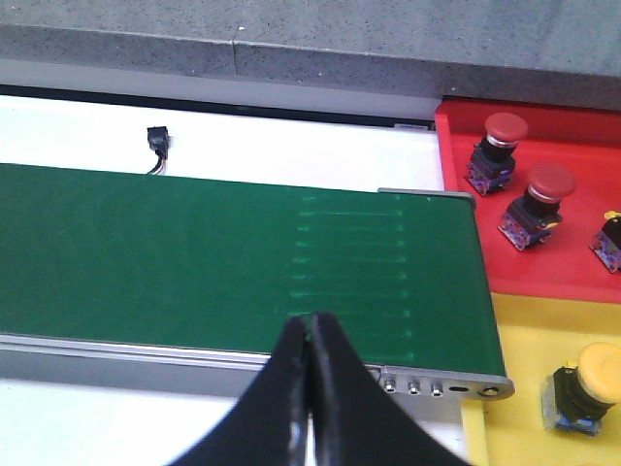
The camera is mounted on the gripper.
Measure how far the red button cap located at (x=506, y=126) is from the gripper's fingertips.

14.9 inches

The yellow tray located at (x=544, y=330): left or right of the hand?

right

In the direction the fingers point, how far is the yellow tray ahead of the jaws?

9.1 inches

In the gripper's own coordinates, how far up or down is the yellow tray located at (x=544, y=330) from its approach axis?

down 5.7 inches

